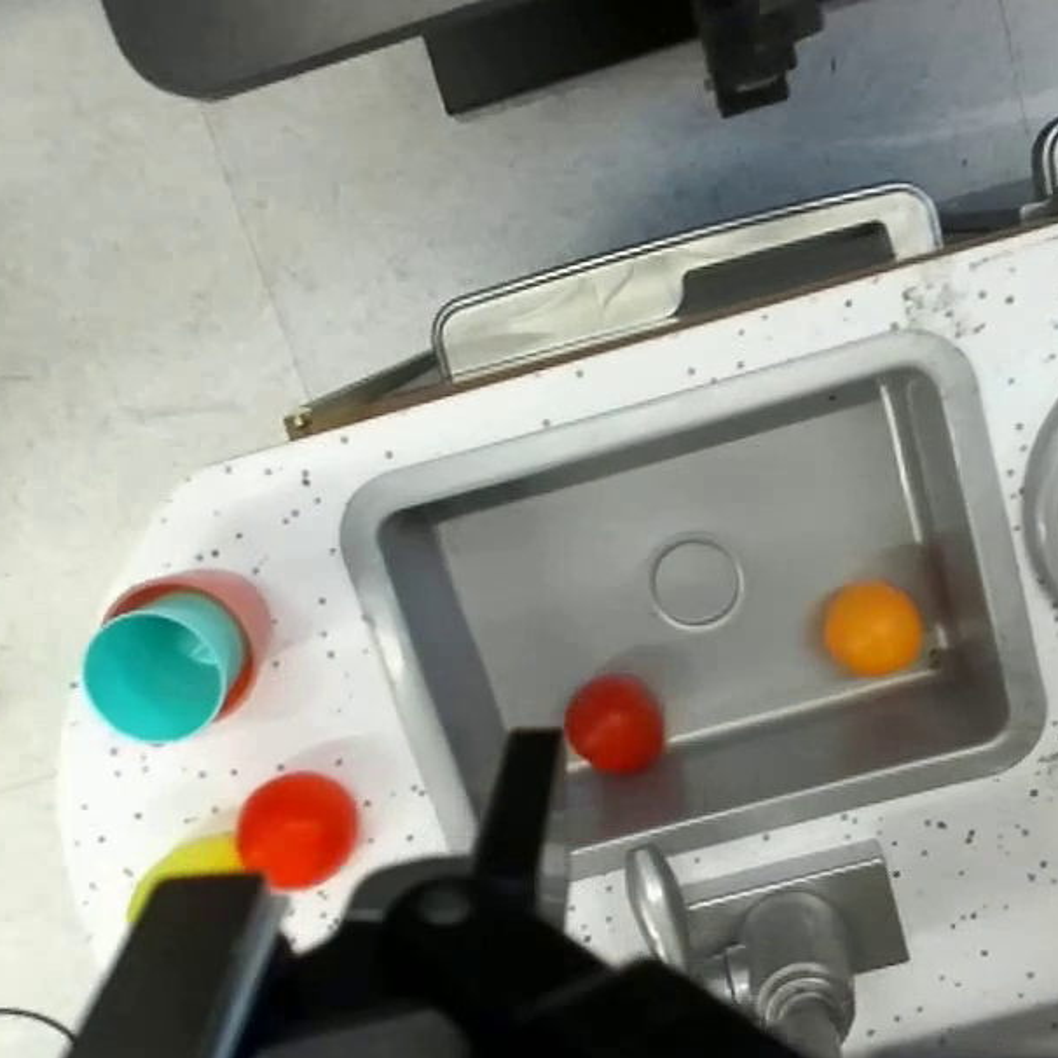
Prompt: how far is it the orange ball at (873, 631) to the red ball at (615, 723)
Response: 11.9 cm

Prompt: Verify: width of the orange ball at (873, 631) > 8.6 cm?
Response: no

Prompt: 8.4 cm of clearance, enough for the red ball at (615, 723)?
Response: yes

